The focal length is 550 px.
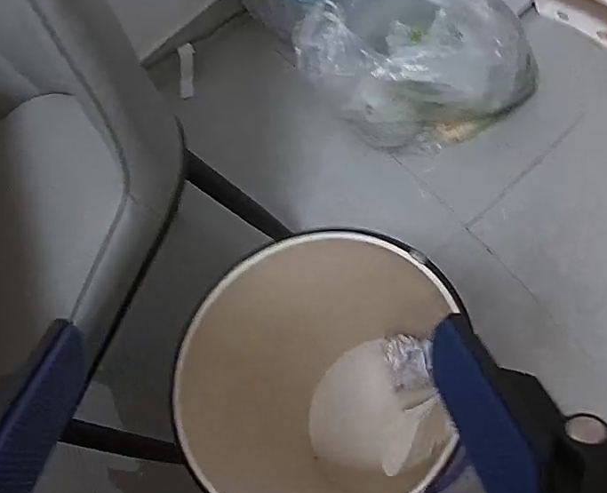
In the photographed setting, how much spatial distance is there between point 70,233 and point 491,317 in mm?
578

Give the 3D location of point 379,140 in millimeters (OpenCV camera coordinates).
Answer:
(132, -179, 920)

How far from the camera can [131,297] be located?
0.54m

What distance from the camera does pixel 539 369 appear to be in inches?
27.95

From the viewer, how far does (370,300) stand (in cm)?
53.9

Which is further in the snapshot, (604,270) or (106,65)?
(604,270)

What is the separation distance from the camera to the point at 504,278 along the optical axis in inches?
30.81

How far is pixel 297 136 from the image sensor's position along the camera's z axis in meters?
1.04

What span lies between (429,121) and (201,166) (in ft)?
1.32

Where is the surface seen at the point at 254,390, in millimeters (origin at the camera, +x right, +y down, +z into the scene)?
(-46, 143, 526)

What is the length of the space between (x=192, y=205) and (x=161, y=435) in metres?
0.45

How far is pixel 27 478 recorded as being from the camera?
0.08 m

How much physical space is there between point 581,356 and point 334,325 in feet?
1.26

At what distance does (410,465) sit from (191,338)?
0.28 metres

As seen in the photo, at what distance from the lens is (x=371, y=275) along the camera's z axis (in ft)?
1.57

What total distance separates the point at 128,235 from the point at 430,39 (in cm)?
51.6

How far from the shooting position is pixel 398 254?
40.7cm

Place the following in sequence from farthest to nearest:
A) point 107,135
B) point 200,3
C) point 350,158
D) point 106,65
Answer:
point 200,3, point 350,158, point 107,135, point 106,65

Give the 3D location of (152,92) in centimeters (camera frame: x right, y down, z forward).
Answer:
(-15.2, -15.4, 52.1)

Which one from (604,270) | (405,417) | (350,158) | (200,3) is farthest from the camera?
(200,3)

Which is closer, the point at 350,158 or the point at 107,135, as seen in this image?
the point at 107,135

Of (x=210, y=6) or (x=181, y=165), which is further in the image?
(x=210, y=6)

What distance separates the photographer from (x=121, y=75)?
1.493ft
